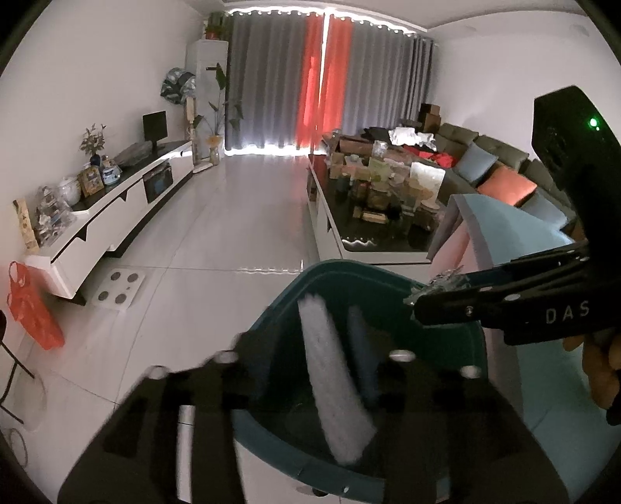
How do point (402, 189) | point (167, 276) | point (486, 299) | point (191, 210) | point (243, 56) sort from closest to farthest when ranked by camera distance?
point (486, 299) < point (402, 189) < point (167, 276) < point (191, 210) < point (243, 56)

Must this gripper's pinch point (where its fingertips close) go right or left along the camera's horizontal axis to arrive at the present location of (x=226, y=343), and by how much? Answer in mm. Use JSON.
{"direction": "left", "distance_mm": 339}

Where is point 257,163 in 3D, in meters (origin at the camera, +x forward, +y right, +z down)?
(2.866, -0.712, -1.126)

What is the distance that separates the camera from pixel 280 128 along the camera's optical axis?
3.209 meters

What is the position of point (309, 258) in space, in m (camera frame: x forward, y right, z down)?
(1.357, -0.022, 0.042)

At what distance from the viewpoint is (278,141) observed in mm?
3311

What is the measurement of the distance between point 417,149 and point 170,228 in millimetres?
2615

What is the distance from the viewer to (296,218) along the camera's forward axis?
5.700 ft

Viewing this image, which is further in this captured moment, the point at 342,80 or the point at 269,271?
the point at 342,80

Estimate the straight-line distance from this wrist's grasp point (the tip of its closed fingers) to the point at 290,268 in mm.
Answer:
1147

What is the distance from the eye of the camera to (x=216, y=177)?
2386mm

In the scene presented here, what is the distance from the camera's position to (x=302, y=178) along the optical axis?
2478 millimetres

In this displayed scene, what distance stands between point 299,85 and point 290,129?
69.8cm

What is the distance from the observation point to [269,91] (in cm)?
284.0

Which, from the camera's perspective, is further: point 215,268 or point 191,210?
point 191,210

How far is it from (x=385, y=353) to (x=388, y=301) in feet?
0.512

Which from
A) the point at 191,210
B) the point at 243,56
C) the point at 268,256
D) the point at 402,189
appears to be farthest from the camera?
the point at 243,56

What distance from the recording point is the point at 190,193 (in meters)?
2.001

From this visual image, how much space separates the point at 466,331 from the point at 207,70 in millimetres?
3381

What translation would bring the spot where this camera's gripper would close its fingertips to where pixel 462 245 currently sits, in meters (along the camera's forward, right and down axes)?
(0.255, 0.279, -0.046)

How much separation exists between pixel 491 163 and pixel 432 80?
2303 mm

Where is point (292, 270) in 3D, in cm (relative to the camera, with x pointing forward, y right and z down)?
(125.7, -11.3, 10.3)

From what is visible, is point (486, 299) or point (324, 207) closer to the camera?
point (486, 299)

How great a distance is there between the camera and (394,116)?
3.181 meters

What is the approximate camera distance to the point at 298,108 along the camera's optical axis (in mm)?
3046

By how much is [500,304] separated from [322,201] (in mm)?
1135

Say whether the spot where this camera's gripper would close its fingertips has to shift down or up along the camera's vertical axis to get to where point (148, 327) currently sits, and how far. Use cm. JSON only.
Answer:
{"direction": "down", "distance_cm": 29.6}
